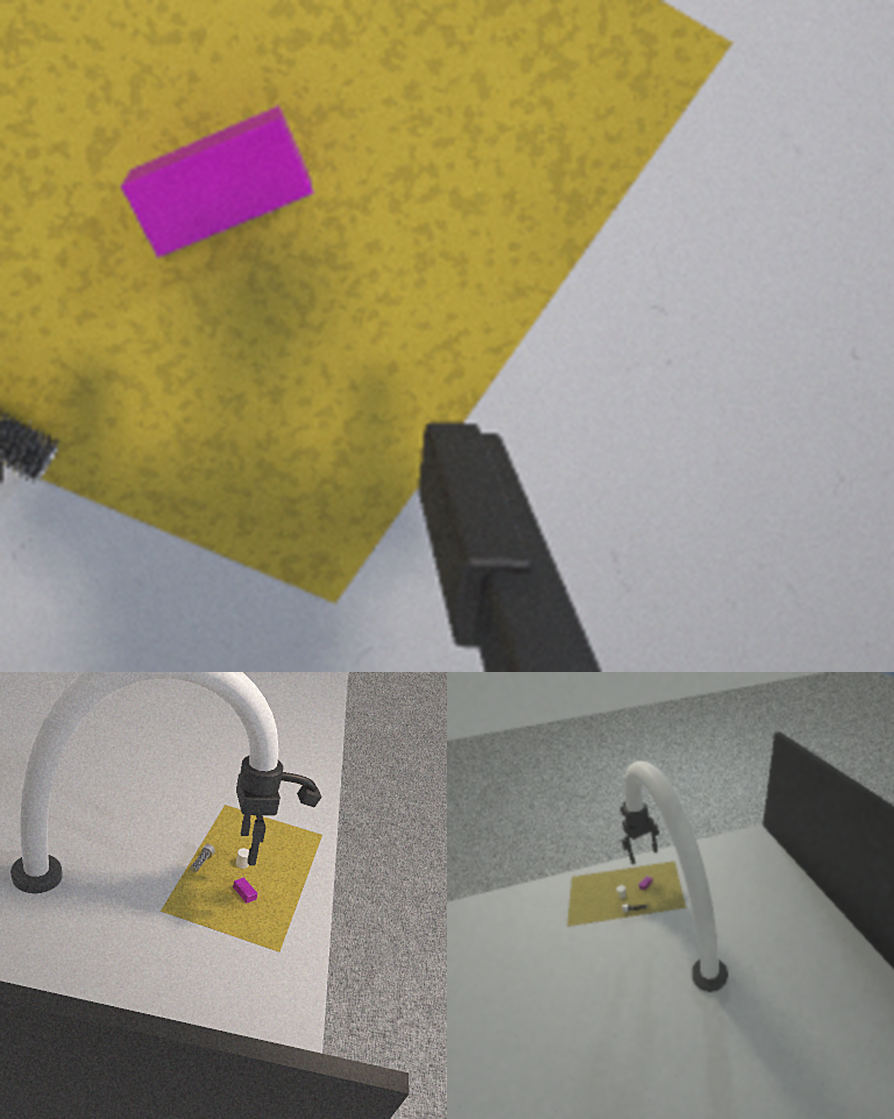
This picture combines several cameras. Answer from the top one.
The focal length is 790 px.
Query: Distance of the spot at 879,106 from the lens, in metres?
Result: 0.257 metres
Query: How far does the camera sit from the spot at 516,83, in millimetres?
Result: 230 millimetres
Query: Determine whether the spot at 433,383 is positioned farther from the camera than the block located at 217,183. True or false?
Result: true
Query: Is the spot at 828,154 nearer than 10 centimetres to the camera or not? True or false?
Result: false
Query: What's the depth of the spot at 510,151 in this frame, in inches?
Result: 9.4 inches
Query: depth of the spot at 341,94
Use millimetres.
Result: 219 millimetres
